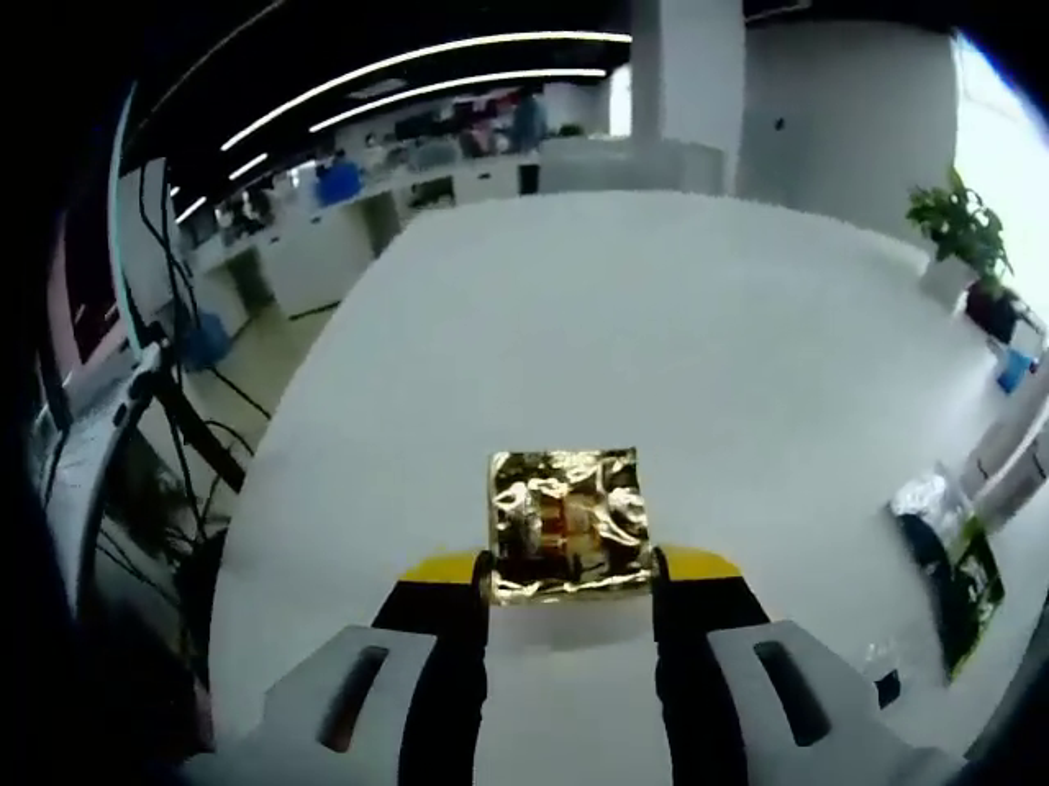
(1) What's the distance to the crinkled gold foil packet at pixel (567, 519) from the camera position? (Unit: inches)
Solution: 5.0 inches
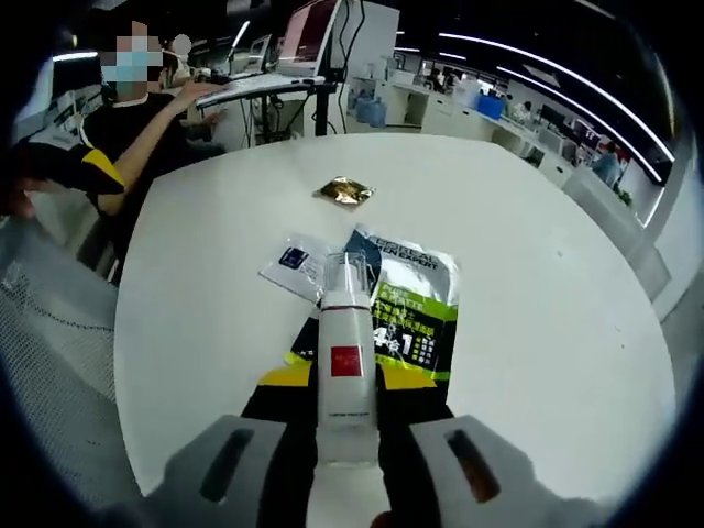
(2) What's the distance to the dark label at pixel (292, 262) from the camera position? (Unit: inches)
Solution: 8.2 inches
